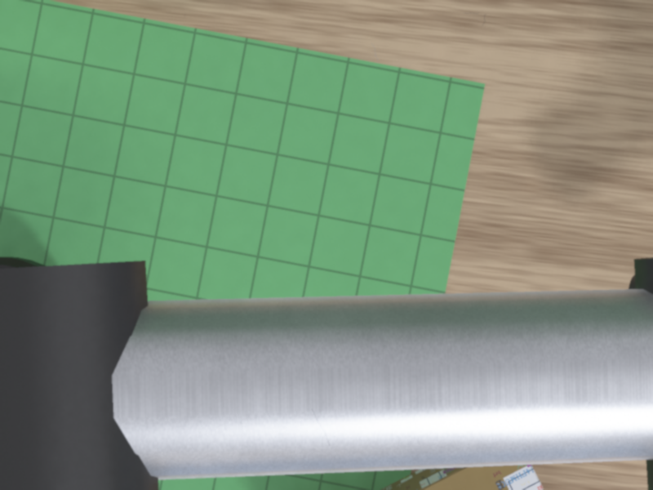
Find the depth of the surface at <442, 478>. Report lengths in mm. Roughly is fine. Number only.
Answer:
816
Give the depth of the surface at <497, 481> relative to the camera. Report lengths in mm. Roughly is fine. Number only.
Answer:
816
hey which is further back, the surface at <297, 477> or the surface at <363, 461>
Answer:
surface at <297, 477>
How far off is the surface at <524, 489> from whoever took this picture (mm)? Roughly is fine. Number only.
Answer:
816
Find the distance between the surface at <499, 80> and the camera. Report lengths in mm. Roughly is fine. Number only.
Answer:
882
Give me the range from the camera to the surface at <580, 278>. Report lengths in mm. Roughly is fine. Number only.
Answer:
881
